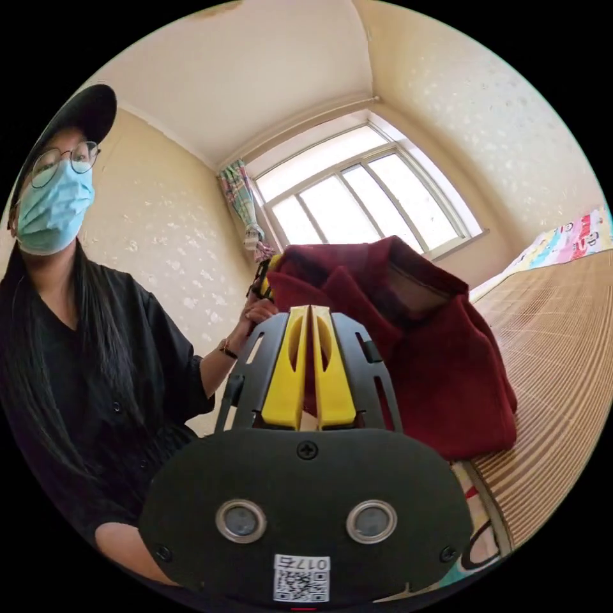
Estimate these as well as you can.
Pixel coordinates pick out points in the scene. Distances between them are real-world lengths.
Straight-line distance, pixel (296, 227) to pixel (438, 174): 1.70 metres.
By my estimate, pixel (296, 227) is 1.85 metres from the camera.
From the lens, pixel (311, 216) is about 1.80 metres away.
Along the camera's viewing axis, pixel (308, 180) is 1.83 metres out.
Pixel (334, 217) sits 1.74 metres from the camera.
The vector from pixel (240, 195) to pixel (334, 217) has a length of 1.07 metres.
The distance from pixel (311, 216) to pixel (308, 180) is 0.54 metres.
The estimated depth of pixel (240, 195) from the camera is 1.65 metres.
